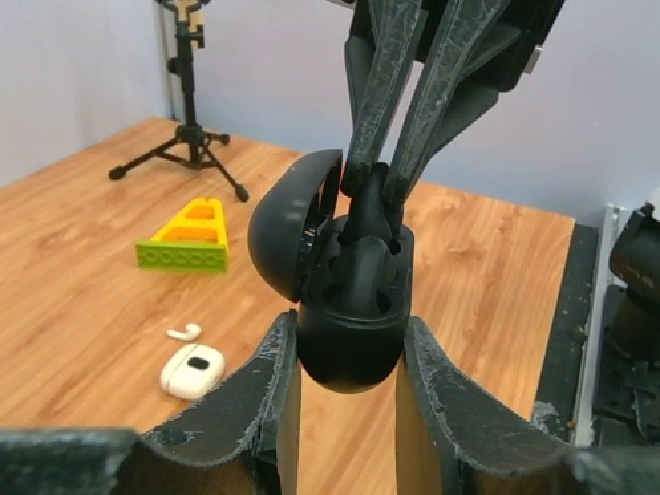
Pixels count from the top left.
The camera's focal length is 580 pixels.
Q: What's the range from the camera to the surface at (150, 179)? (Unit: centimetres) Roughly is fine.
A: 81 centimetres, roughly.
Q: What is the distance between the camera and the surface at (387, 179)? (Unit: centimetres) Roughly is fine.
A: Roughly 14 centimetres from the viewpoint.
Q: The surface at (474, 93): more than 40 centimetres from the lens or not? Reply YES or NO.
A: NO
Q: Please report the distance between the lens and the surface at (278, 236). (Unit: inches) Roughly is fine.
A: Somewhere near 5 inches.
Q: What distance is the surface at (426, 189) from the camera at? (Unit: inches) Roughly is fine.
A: The depth is 32 inches.
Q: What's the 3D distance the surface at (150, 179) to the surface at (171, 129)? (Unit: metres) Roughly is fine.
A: 0.18 metres or so.
